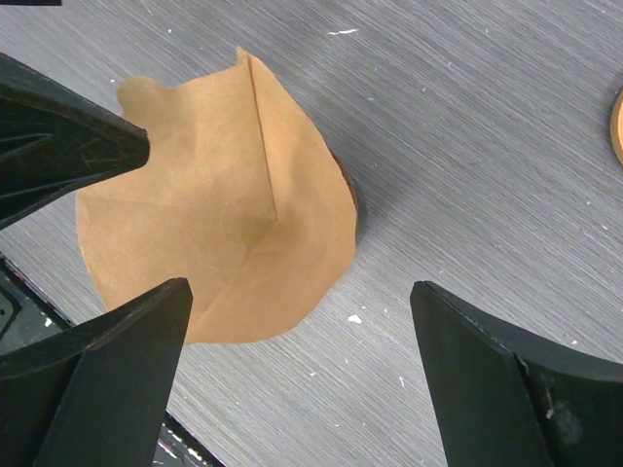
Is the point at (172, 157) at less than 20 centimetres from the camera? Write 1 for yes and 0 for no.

1

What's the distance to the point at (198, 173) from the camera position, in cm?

17.1 centimetres

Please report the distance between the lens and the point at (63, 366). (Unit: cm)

7.4 centimetres

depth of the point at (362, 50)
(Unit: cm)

34.9 centimetres

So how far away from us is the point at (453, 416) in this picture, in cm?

10.9 centimetres

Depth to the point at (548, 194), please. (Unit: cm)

32.5 centimetres

